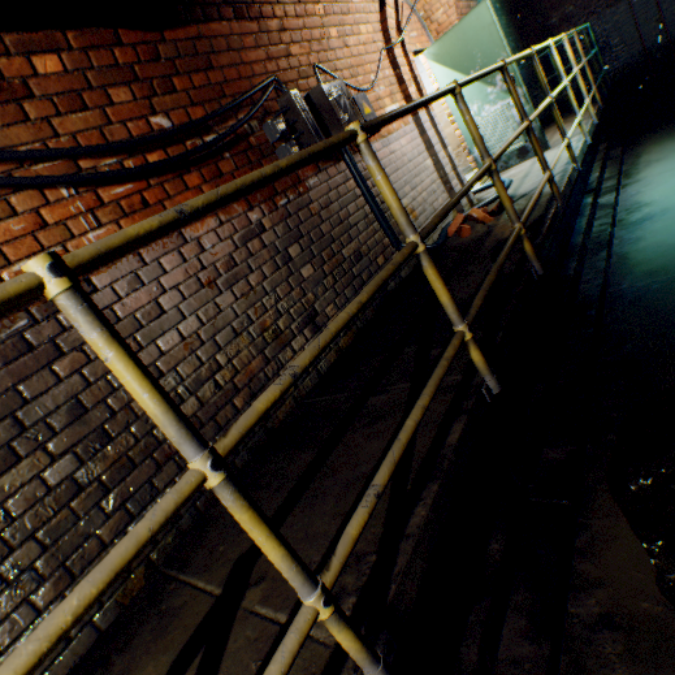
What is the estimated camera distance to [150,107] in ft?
8.17

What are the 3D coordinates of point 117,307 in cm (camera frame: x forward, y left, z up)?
(220, 116, 16)

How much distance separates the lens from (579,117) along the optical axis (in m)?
5.19

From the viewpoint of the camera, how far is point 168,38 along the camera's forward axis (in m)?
2.58

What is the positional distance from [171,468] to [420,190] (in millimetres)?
4011

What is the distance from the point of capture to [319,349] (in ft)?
4.01

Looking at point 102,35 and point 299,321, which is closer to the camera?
point 102,35

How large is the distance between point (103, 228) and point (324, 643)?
2.14m

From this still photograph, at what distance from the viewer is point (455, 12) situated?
20.5 ft

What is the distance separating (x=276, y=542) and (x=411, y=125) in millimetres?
5127

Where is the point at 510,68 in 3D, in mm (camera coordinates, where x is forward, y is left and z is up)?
(5556, -2348, 3660)

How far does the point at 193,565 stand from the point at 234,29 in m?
3.47

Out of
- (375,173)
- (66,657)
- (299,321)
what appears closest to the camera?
(375,173)

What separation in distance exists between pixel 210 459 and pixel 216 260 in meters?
2.00

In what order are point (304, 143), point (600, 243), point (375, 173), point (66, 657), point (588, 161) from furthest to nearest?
point (588, 161)
point (600, 243)
point (304, 143)
point (66, 657)
point (375, 173)

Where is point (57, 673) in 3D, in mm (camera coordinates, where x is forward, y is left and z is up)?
(1769, 1164, -1394)

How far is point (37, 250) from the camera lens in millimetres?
1977

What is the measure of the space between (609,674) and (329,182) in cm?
354

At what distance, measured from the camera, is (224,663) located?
1.39 m

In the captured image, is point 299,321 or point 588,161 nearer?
point 299,321

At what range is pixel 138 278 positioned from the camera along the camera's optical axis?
231 cm

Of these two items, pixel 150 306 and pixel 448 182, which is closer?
pixel 150 306

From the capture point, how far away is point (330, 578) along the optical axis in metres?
1.09
